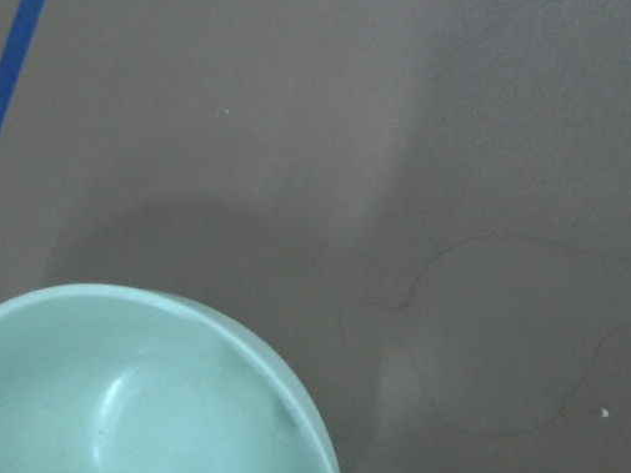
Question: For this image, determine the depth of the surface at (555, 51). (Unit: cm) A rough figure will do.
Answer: 19 cm

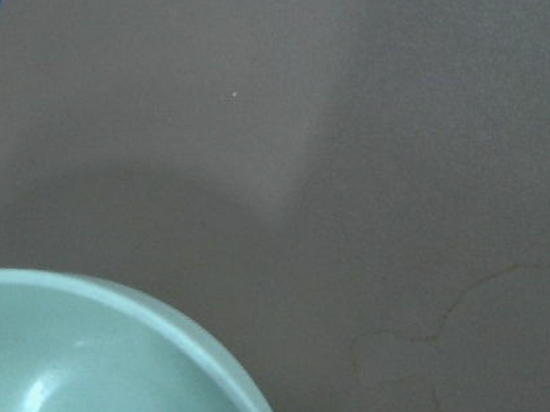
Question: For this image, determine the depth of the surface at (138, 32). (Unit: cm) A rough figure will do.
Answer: 19 cm

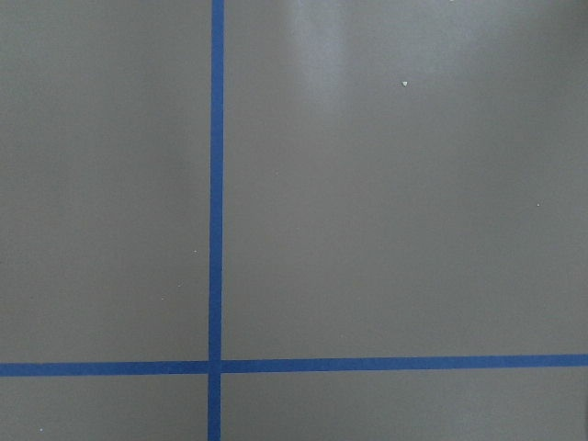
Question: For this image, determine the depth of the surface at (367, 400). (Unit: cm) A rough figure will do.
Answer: 34 cm

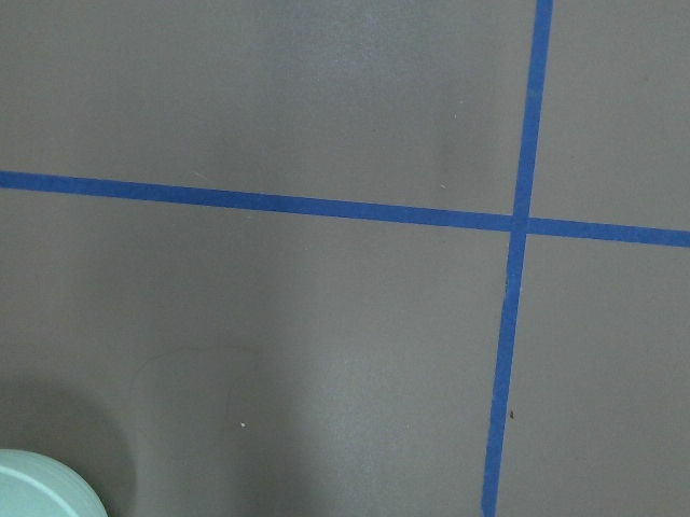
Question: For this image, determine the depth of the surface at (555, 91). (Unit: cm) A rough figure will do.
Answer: 31 cm

